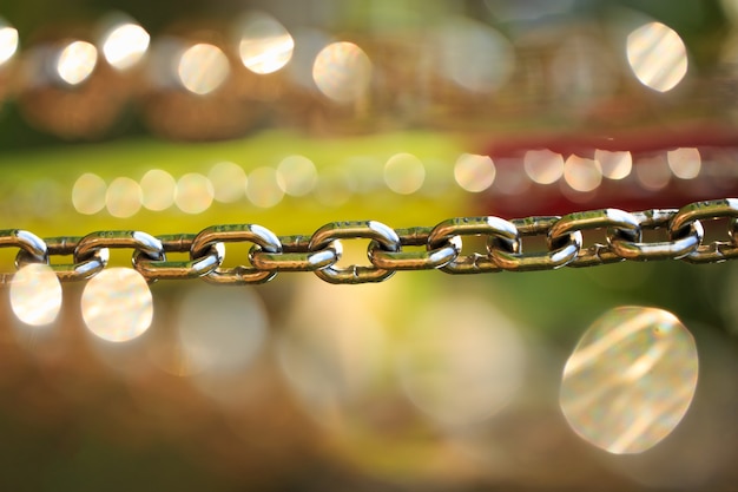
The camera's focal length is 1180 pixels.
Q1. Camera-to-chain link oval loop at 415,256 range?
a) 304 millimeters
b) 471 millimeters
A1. b

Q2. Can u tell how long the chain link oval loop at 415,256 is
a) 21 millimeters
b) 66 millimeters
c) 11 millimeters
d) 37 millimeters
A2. d

